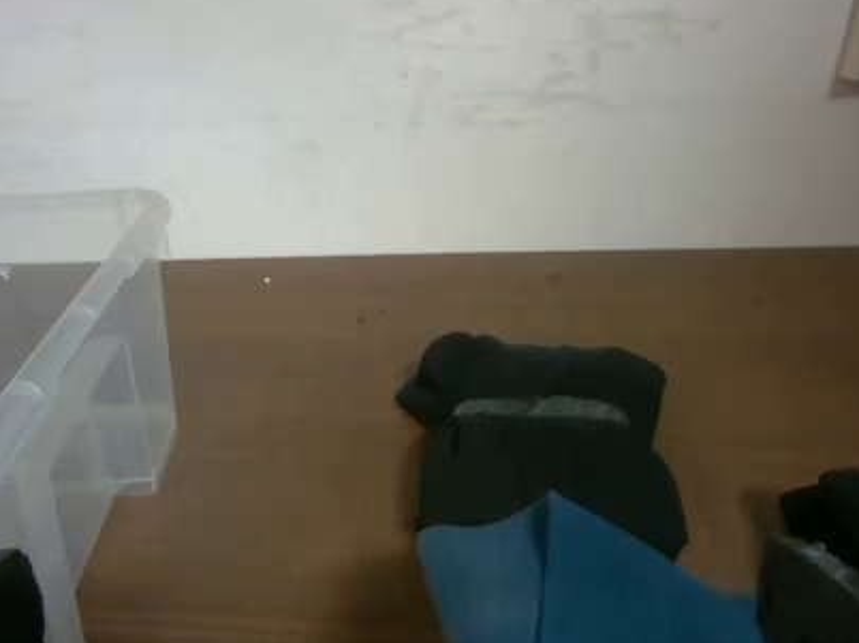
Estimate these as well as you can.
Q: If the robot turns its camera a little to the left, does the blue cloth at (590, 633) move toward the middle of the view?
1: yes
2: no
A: 2
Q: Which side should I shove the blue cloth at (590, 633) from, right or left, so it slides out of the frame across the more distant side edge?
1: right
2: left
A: 1
